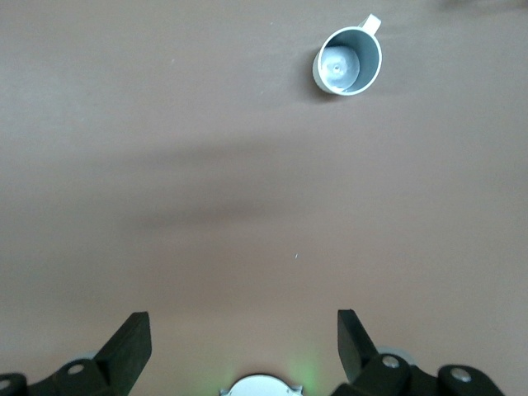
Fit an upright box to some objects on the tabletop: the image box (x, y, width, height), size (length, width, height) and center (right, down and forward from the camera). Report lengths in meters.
- white mug: [313, 14, 69, 82], [0.110, 0.089, 0.085], [0.120, -0.211, 0.465] m

